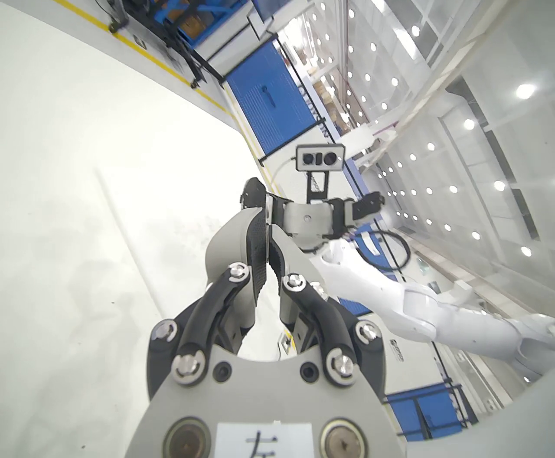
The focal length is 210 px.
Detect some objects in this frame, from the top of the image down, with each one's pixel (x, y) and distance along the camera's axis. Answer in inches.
- blue partition panel: [266, 9], 78.0 in
- blue partition panel: [263, 87], 120.0 in

